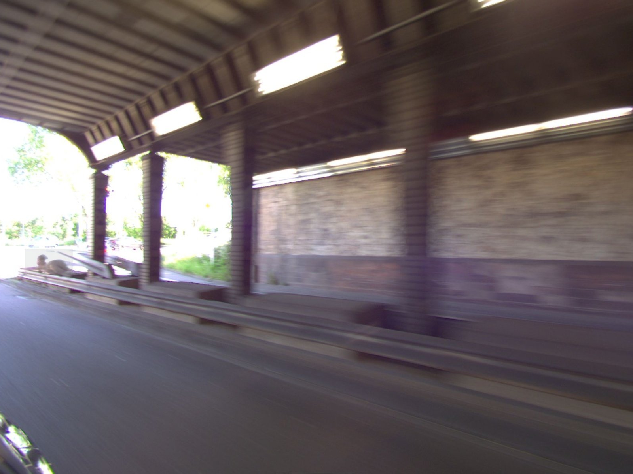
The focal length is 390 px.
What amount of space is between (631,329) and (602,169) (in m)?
3.30

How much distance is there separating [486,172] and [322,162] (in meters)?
5.64

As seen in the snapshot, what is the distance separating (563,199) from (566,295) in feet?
6.91

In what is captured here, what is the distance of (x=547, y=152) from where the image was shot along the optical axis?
9166mm

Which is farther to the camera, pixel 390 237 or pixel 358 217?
pixel 358 217

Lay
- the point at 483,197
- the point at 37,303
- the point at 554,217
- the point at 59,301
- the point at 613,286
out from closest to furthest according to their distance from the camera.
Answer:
1. the point at 613,286
2. the point at 554,217
3. the point at 483,197
4. the point at 59,301
5. the point at 37,303

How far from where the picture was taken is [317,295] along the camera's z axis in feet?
44.2

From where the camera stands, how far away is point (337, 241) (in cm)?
1338

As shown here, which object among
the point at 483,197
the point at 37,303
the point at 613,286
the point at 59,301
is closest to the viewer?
the point at 613,286

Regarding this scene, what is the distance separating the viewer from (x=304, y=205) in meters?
14.4

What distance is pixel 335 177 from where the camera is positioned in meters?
13.3

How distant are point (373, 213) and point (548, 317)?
5.56 metres

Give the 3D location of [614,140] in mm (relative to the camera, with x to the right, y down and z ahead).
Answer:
(6353, -2002, 8281)

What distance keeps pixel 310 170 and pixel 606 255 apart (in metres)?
8.71

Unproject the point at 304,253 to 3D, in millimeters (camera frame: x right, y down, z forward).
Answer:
(-435, 587, 14387)

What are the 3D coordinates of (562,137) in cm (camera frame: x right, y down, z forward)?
(561, -220, 887)

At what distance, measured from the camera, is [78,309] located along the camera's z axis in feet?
31.9

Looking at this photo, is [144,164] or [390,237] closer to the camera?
[144,164]

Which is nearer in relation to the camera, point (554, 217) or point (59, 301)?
point (554, 217)

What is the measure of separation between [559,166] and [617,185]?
3.88ft

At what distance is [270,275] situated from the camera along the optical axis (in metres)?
15.4

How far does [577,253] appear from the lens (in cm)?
871

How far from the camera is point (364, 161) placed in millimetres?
12134
